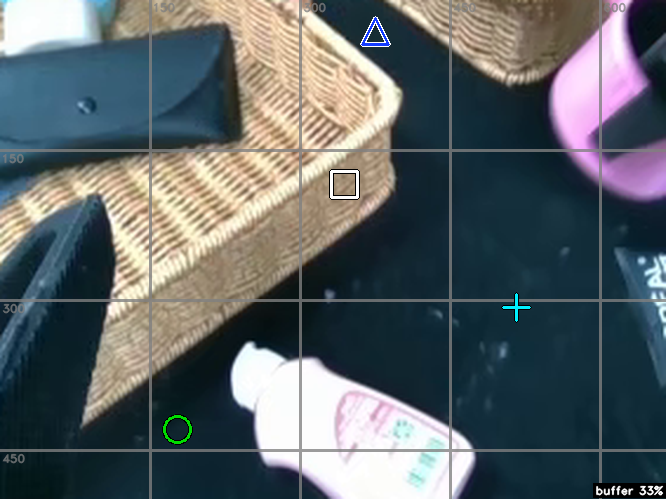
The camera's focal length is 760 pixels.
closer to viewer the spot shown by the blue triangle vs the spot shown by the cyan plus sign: The spot shown by the cyan plus sign
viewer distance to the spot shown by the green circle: 359 millimeters
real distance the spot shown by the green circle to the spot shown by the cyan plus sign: 177 millimeters
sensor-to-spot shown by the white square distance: 385 millimeters
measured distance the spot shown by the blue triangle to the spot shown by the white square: 164 millimeters
